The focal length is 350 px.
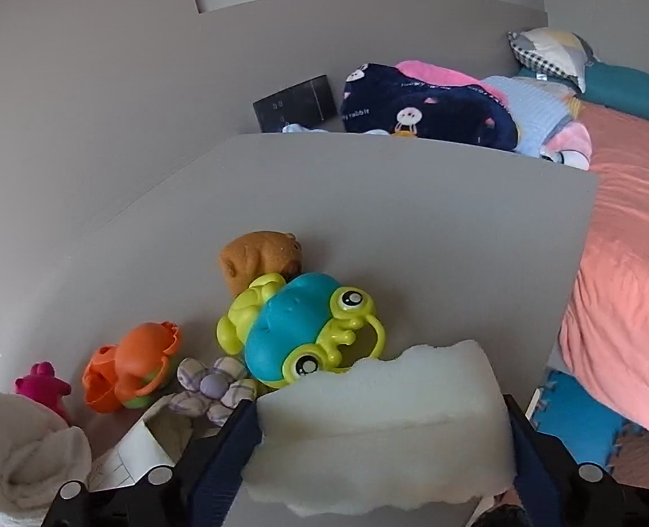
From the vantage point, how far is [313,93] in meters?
0.595

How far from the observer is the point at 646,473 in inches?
18.09

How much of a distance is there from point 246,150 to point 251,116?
14.3 centimetres

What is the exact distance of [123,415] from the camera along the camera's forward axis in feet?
0.498

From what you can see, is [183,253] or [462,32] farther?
[462,32]

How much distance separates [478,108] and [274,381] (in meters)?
0.483

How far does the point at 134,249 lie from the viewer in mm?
304

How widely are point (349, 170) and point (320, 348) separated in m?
0.200

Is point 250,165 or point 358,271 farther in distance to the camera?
point 250,165

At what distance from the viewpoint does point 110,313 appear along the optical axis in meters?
0.232

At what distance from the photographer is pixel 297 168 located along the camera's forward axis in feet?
1.076

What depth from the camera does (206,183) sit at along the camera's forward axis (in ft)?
1.234

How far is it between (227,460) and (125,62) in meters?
0.492

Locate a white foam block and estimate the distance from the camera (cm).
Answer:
(382, 442), 8.9 cm

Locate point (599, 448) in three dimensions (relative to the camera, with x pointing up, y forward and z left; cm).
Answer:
(-44.9, 58.1, -68.4)

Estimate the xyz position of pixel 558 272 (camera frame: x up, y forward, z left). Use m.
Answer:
(-0.001, 0.150, -0.119)

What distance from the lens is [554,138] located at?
675 millimetres

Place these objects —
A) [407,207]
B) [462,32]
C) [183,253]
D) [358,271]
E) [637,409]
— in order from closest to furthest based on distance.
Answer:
[358,271] < [407,207] < [183,253] < [637,409] < [462,32]
